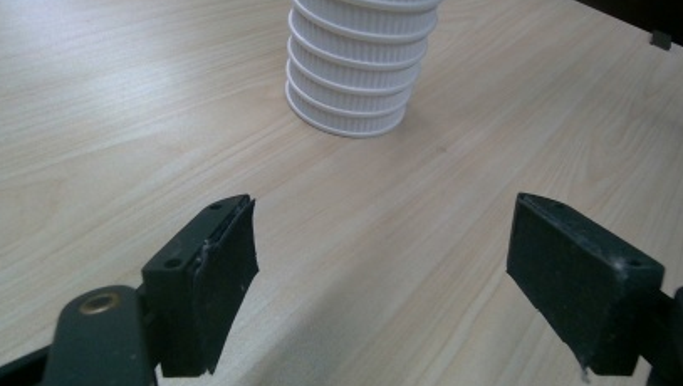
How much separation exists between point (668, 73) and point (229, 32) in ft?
1.39

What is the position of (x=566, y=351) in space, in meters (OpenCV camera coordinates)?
(0.096, 0.067, 0.152)

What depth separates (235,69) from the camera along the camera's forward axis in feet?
0.80

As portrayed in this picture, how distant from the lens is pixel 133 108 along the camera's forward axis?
0.20 meters

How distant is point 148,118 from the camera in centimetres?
20.1

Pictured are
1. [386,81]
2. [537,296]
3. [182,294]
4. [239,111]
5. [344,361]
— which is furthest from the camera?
[239,111]

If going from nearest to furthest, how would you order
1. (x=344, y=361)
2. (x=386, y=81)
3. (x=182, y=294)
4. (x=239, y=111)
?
(x=182, y=294)
(x=344, y=361)
(x=386, y=81)
(x=239, y=111)

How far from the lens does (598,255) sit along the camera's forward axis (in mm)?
67

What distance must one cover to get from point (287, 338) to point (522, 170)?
0.566ft

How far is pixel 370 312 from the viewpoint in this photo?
0.15 metres

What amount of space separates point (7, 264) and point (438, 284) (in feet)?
0.57

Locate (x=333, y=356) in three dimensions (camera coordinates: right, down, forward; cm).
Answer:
(-0.3, 6.2, 13.7)

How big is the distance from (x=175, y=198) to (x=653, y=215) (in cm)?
27.1

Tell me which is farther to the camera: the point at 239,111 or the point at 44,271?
the point at 239,111

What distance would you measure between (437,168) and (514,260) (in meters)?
0.12

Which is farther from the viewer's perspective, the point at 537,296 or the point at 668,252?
the point at 668,252

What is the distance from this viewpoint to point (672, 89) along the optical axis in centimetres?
33.4

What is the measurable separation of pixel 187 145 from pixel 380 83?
0.11 metres

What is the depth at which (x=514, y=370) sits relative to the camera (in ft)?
0.47

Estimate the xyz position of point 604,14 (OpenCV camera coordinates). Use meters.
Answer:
(0.330, -0.224, 0.446)

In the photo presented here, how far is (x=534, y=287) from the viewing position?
0.09 metres

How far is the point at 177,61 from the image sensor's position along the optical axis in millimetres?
238

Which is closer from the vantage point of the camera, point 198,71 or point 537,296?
point 537,296
